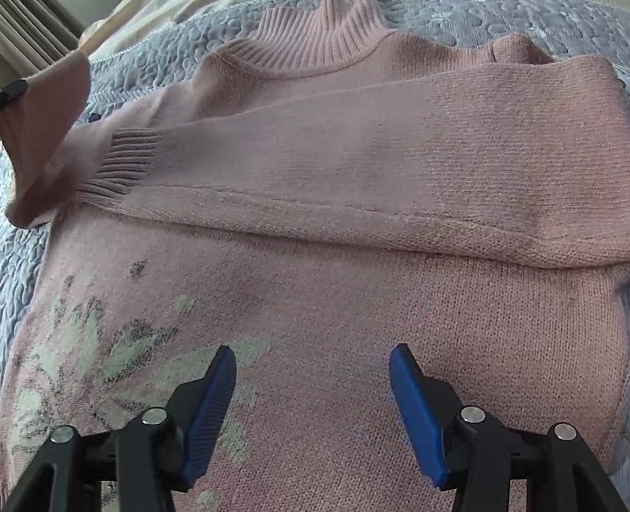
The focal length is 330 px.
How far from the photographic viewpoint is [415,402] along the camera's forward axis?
0.289 feet

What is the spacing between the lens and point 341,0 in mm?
292

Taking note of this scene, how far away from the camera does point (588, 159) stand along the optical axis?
0.127m

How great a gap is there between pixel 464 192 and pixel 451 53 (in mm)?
138

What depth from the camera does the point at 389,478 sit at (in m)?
0.111

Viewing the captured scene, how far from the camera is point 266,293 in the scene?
0.173m

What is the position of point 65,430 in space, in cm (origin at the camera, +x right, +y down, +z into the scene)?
(-6.7, 4.6, 6.0)

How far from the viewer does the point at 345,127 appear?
0.676 ft

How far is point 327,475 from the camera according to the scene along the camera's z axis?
11.9 centimetres

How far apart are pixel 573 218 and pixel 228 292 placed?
0.613 feet

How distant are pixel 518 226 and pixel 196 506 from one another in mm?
211

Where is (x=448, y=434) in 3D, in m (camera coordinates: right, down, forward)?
(0.034, 0.045, 0.071)

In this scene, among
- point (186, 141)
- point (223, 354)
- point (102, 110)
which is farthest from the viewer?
point (102, 110)

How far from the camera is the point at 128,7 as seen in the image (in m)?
0.527

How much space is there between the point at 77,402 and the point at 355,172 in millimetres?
238

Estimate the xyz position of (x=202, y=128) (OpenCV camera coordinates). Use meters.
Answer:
(-0.097, -0.111, 0.262)

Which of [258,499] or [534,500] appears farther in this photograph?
[258,499]

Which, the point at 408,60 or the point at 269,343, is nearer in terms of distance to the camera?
the point at 269,343

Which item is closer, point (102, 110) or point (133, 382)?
point (133, 382)

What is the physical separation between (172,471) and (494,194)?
17.2 centimetres

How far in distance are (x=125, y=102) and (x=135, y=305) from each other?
30.9 cm

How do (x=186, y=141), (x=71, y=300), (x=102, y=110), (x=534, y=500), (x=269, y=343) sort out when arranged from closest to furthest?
(x=534, y=500) < (x=269, y=343) < (x=71, y=300) < (x=186, y=141) < (x=102, y=110)

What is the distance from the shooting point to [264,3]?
33.7 cm
